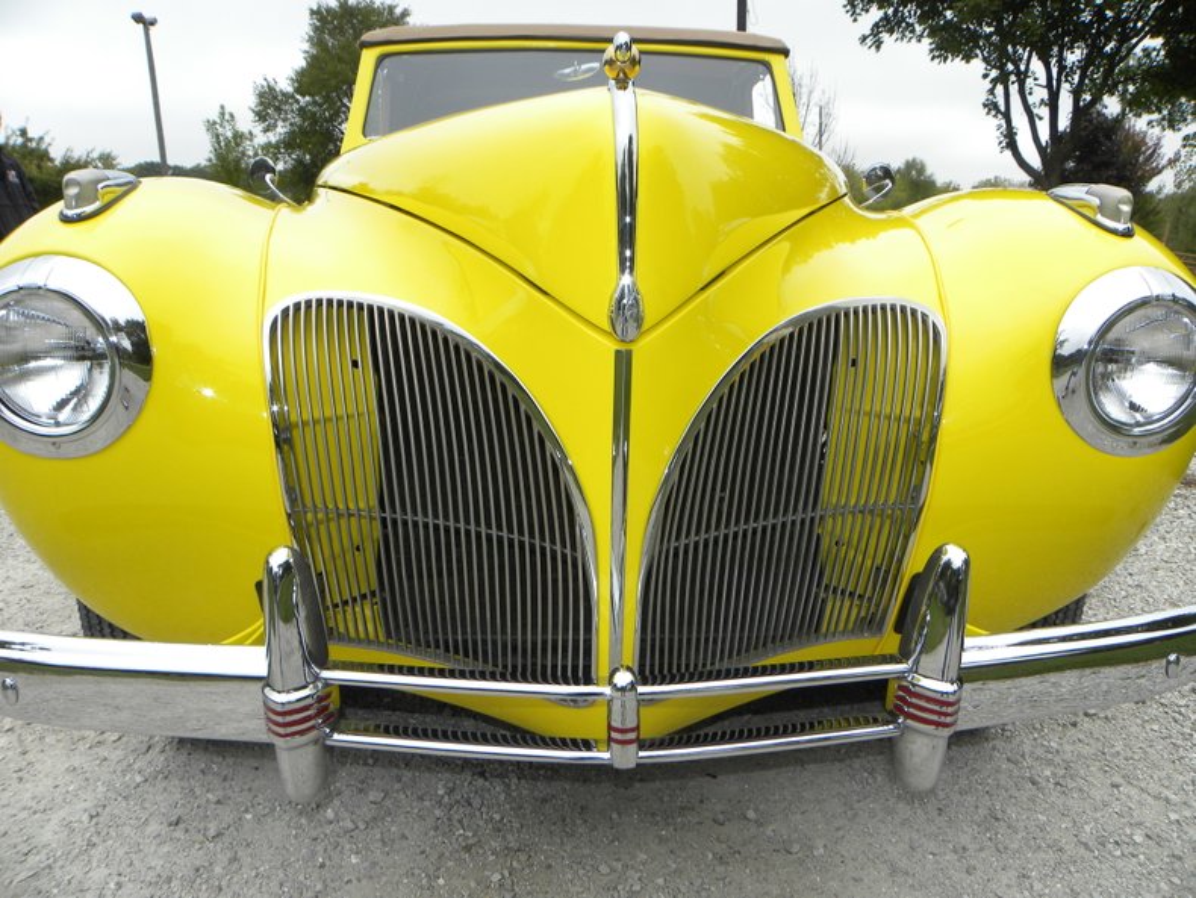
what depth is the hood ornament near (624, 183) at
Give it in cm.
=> About 142 cm
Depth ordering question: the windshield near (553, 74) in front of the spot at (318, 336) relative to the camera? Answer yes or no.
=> No
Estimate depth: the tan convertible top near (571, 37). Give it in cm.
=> About 283 cm
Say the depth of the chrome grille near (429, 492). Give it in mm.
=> About 1485 mm
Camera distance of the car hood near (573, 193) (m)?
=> About 1.48 m
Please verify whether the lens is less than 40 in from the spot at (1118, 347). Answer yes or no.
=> No
